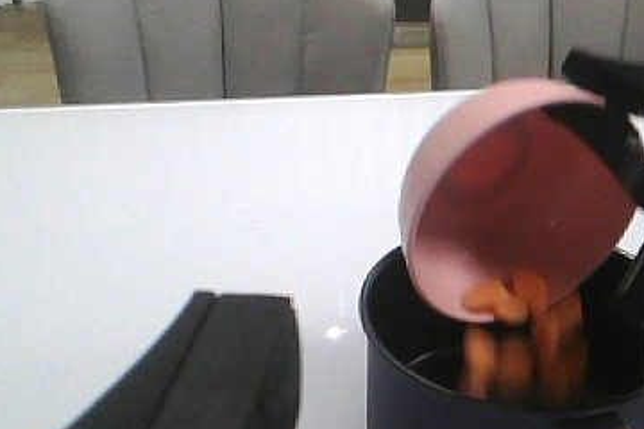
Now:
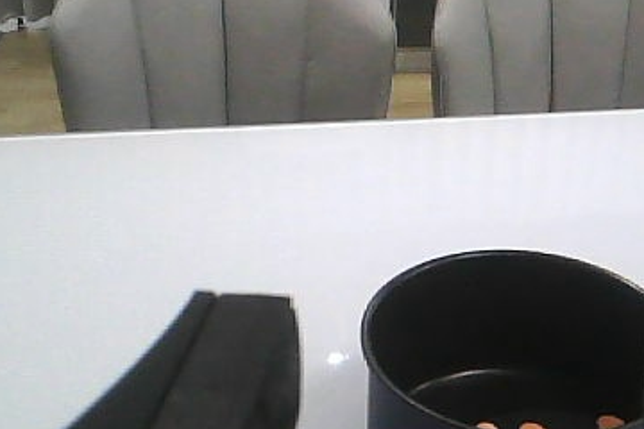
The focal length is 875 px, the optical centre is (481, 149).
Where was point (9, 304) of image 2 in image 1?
[7, 276]
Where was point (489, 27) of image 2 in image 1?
[488, 1]
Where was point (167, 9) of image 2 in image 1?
out of view
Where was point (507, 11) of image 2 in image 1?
out of view
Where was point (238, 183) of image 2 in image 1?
[236, 156]
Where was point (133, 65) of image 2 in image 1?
[129, 37]
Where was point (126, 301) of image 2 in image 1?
[124, 273]
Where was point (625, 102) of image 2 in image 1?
hidden
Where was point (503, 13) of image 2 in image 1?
out of view
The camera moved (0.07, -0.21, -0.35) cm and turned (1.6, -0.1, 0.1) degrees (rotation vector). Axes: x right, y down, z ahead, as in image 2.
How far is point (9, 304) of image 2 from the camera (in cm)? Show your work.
Same point in image 1: (7, 276)
Lens distortion: small
Without the rotation = (7, 276) rotated by (-1.6, 0.1, -0.1) degrees = (7, 302)
Shift in x = 7 - 9 = -2 px, too small to triangulate
Depth ≈ 59.3 cm
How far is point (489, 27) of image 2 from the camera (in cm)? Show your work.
Same point in image 1: (488, 1)
Lens distortion: small
Without the rotation = (488, 1) rotated by (-1.6, 0.1, -0.1) degrees = (489, 26)
Shift in y = 26 - 27 = -1 px, too small to triangulate
Depth ≈ 139.3 cm
